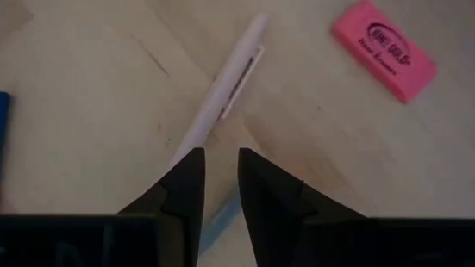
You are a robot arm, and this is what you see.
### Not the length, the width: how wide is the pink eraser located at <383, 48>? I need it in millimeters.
about 21 millimeters

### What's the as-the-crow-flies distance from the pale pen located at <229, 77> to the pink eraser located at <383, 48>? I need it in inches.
about 2.8 inches

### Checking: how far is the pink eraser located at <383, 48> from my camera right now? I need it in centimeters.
about 12.6 centimeters

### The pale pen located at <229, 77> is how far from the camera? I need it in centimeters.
about 13.2 centimeters

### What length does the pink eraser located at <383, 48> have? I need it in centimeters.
about 5.1 centimeters

